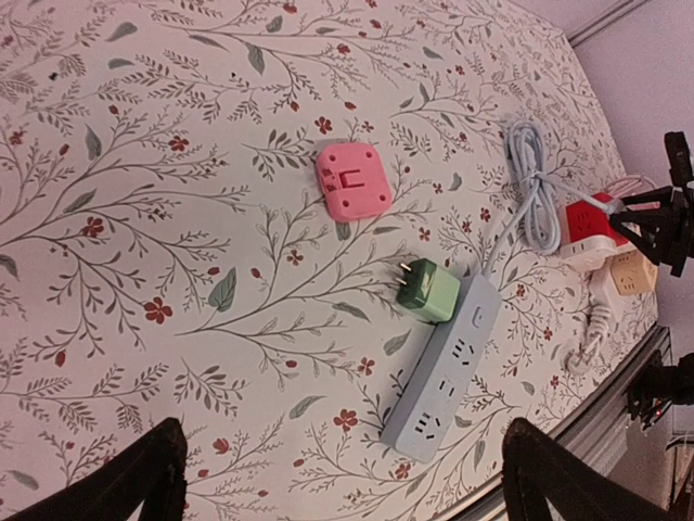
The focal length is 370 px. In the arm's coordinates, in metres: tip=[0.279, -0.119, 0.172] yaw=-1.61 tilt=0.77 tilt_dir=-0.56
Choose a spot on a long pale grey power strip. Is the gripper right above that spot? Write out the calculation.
Long pale grey power strip: pixel (423, 415)
Going straight down, the gripper lands at: (237, 378)
Offset right in the picture: about 0.138 m
Offset up in the picture: about -0.033 m
Picture right, in the arm's axes = (cos(yaw), sin(yaw)) = (cos(-1.61), sin(-1.61)) = (-0.039, -0.999)
Picture up, in the arm's axes = (-sin(yaw), cos(yaw)) = (0.999, -0.039)
Move = offset right * picture right + offset up * picture up = 0.138 * (-0.039, -0.999) + (-0.033) * (0.999, -0.039) = (-0.038, -0.137) m
Goal = tip + move = (0.279, -0.119) + (-0.038, -0.137) = (0.241, -0.256) m
Length of the move = sqrt((-0.038)^2 + (-0.137)^2) = 0.142 m
Lined up (within 0.02 m)? 0.142 >= 0.02, so no
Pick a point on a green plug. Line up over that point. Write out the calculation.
Green plug: pixel (429, 288)
Going straight down, the gripper lands at: (237, 378)
Offset right in the picture: about 0.147 m
Offset up in the picture: about 0.070 m
Picture right, in the arm's axes = (cos(yaw), sin(yaw)) = (cos(-1.61), sin(-1.61)) = (-0.039, -0.999)
Picture up, in the arm's axes = (-sin(yaw), cos(yaw)) = (0.999, -0.039)
Move = offset right * picture right + offset up * picture up = 0.147 * (-0.039, -0.999) + 0.070 * (0.999, -0.039) = (0.064, -0.150) m
Goal = tip + move = (0.279, -0.119) + (0.064, -0.150) = (0.343, -0.269) m
Length of the move = sqrt(0.064^2 + (-0.150)^2) = 0.163 m
Lined up already (within 0.02 m)? 0.163 >= 0.02, so no
